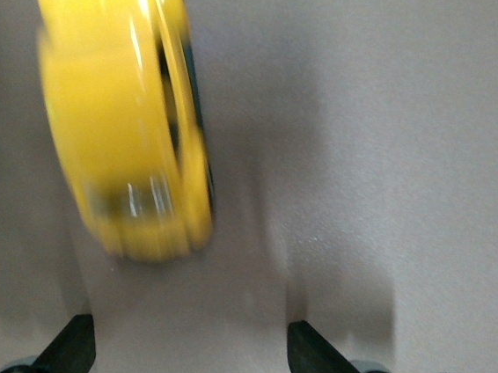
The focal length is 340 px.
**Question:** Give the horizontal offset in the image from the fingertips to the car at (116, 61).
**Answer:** left by 0.7 in

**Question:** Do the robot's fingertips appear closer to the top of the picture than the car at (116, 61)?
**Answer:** no

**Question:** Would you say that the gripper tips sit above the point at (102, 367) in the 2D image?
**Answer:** yes

